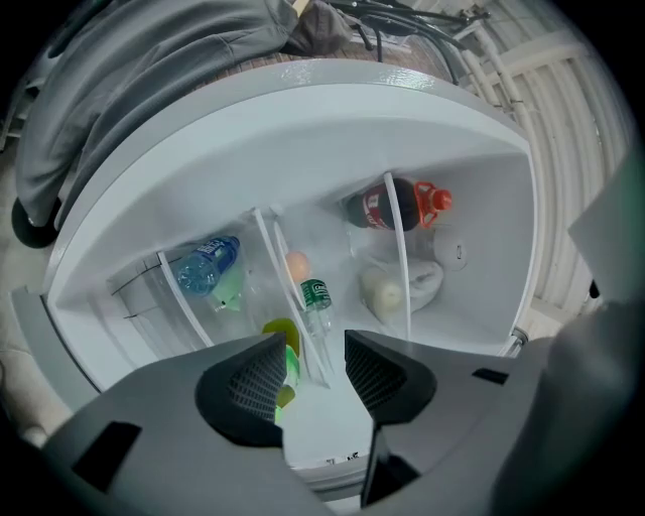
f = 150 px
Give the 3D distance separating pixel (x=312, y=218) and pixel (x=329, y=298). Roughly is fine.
266 millimetres.
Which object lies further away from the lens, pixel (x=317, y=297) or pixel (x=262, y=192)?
Pixel (x=317, y=297).
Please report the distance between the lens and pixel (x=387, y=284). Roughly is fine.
399 millimetres.
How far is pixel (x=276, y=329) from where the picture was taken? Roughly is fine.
418 millimetres.
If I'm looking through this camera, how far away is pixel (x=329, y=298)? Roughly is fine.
317 millimetres.
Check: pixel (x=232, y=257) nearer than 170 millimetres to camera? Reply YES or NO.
NO.
